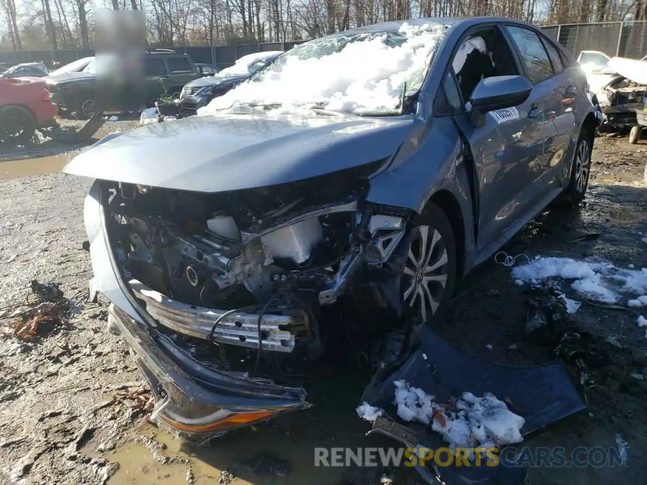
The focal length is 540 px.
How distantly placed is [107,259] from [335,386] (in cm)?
132

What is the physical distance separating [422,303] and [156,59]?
1622cm

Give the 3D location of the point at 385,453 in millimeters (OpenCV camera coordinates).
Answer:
(268, 913, 2350)

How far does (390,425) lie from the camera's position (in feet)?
6.87

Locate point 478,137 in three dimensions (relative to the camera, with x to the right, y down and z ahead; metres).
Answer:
(0.91, -0.62, 3.21)

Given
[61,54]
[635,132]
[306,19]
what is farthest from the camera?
[61,54]

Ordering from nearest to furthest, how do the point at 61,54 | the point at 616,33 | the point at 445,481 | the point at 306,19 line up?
the point at 445,481
the point at 616,33
the point at 306,19
the point at 61,54

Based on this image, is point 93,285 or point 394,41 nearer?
point 93,285

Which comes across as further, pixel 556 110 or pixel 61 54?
pixel 61 54

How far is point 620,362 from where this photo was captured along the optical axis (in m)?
2.94

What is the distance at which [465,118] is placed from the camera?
3209mm

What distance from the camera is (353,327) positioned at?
8.36 ft

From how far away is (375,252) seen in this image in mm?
2428

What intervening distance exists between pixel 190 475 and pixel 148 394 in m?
0.68

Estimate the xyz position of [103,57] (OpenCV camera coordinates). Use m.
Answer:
(-6.68, -5.64, 16.53)

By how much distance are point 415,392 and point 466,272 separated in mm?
1181

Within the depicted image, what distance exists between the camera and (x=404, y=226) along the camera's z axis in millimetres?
2500

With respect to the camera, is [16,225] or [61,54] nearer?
[16,225]

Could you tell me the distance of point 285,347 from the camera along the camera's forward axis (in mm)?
2262

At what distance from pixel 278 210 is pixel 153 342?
2.68ft

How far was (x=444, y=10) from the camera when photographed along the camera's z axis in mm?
15719

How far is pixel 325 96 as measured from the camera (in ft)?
11.1

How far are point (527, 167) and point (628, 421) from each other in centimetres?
194
